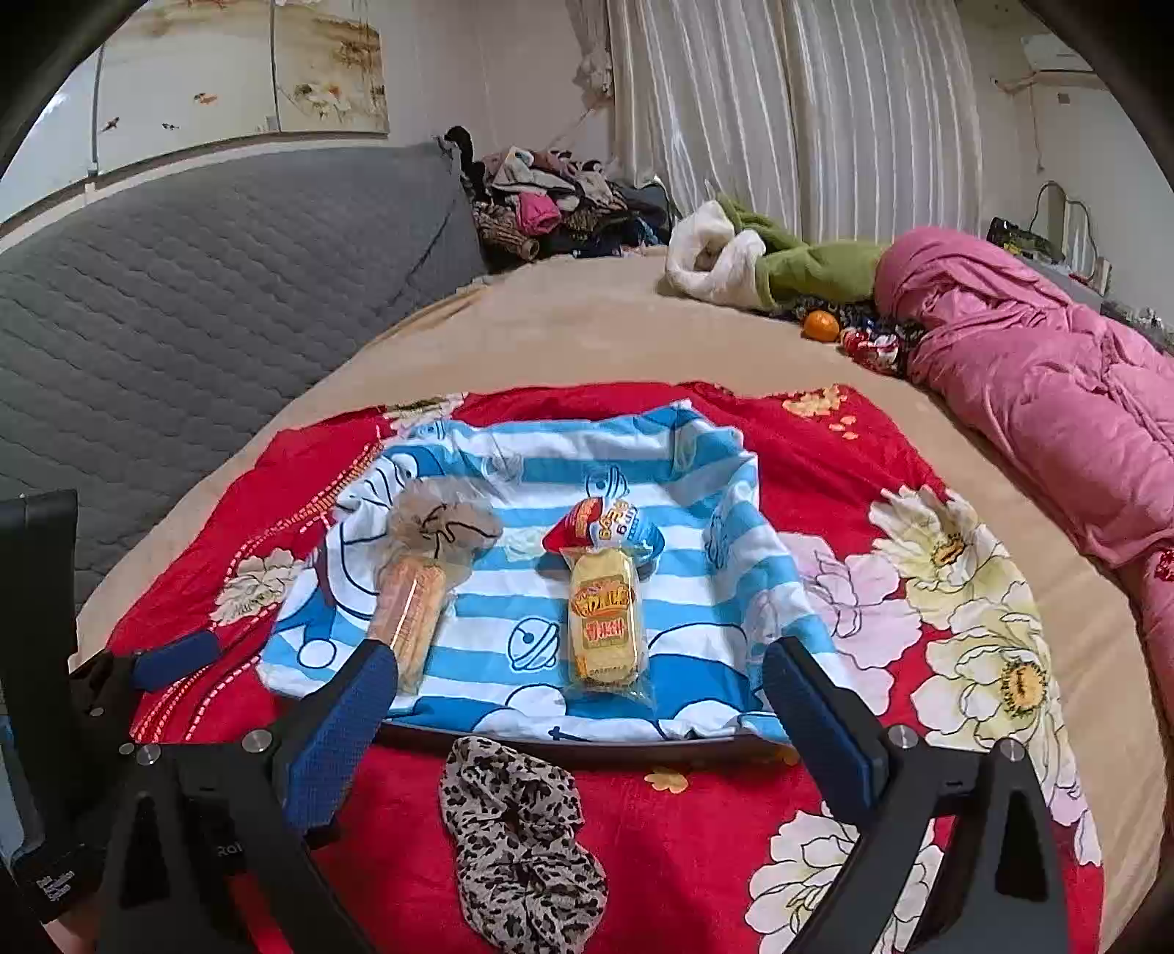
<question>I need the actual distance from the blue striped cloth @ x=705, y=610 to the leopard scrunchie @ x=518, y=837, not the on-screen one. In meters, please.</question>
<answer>About 0.177 m apart.</answer>
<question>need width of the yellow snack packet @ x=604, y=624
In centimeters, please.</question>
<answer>Close to 4.1 cm.</answer>
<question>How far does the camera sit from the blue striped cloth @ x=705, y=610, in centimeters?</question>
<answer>It's 27.6 cm away.</answer>
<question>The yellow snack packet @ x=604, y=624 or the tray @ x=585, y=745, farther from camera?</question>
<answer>The yellow snack packet, by depth.</answer>
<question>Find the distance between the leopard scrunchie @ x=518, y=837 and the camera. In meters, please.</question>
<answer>Approximately 0.163 m.</answer>
